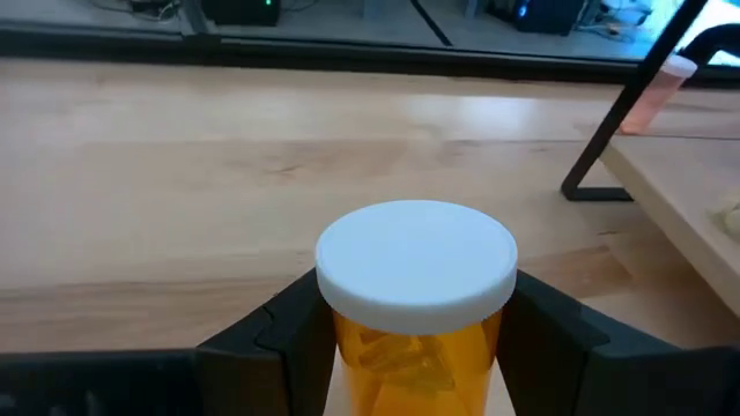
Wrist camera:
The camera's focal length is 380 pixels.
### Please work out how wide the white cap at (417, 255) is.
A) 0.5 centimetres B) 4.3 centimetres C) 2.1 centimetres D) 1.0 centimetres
B

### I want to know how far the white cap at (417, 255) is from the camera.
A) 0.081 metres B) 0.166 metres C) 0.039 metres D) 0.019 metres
A

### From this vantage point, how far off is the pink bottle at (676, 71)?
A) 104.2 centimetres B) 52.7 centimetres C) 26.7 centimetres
C

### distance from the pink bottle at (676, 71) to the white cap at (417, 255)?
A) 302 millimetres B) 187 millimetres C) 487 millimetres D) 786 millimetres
A

